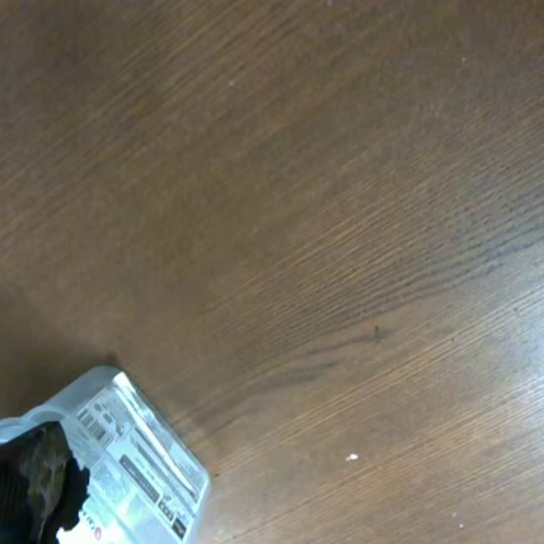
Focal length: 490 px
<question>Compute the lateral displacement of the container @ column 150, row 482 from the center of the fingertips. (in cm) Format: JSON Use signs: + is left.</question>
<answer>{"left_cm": 8.5}</answer>
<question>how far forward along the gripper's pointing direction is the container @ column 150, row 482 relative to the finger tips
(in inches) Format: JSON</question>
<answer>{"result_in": 4.8}</answer>
